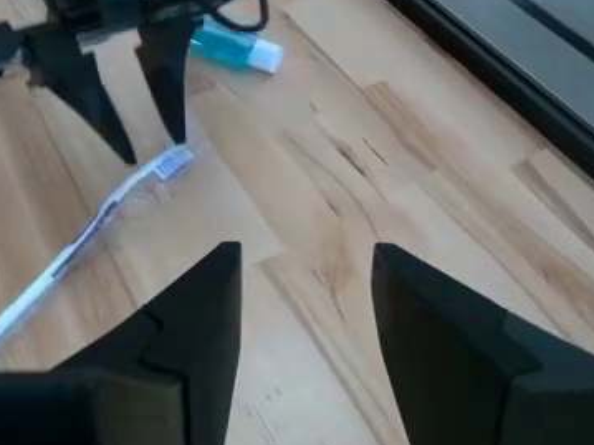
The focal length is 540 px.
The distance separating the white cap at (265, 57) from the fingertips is 13.3 in.
